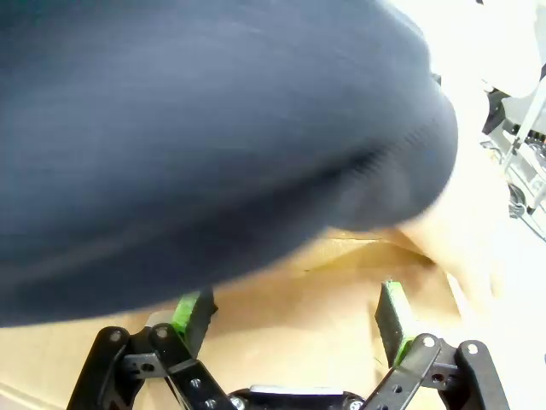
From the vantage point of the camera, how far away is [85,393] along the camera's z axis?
0.065 m

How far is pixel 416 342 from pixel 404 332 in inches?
0.51

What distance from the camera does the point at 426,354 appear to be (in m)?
0.085

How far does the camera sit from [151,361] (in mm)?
88

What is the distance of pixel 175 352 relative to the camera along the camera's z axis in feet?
0.282

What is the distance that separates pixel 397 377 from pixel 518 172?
0.977m

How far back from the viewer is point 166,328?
9.7cm

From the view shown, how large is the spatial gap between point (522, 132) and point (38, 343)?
1.291 meters

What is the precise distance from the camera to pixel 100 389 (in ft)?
0.220

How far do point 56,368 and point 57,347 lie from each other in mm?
22

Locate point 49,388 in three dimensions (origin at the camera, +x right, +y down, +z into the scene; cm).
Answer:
(-20.2, 14.8, 18.7)

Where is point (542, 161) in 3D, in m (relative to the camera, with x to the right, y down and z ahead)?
(0.901, -0.200, 0.764)

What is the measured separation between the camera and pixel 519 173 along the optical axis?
2.393 feet

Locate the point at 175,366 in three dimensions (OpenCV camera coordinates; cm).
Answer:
(-3.0, 4.2, 7.9)

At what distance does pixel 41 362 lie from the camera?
7.95 inches

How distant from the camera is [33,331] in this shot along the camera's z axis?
0.222 metres
